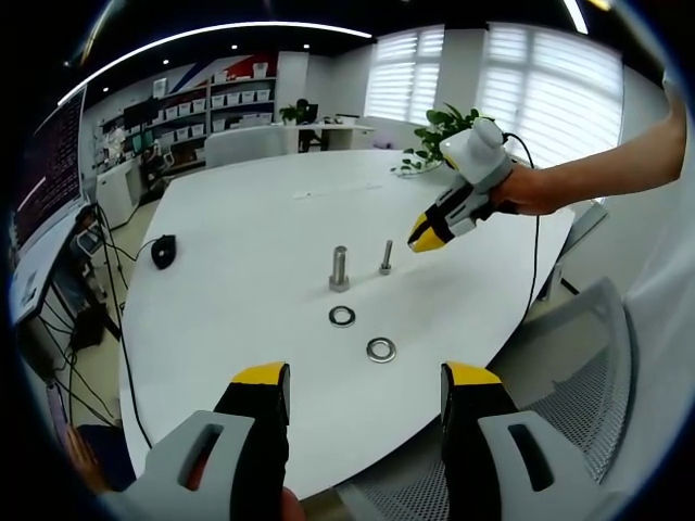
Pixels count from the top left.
how far away is the spot at pixel <441, 325> from the camera in this shot
Answer: Approximately 30.9 cm.
how far away is the spot at pixel <231, 227> from the camera in this shot
Answer: Approximately 45.8 cm.
how far away is the spot at pixel <366, 445> from the camera in this shot
Answer: Approximately 17.6 cm.
